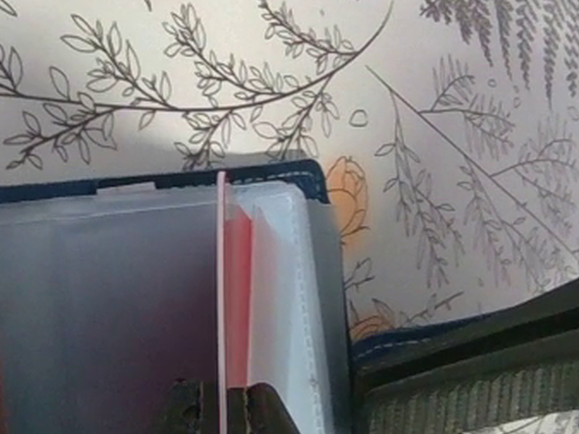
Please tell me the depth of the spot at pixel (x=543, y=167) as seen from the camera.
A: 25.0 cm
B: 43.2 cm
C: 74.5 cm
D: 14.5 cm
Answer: A: 25.0 cm
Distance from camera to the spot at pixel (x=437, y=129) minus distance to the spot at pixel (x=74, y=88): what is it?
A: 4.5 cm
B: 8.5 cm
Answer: B: 8.5 cm
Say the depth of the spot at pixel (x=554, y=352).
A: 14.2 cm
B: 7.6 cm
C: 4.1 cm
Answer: A: 14.2 cm
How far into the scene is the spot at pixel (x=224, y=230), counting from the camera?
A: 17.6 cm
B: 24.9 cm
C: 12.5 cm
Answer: C: 12.5 cm
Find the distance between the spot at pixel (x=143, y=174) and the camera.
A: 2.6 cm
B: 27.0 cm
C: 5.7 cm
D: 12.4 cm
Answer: D: 12.4 cm
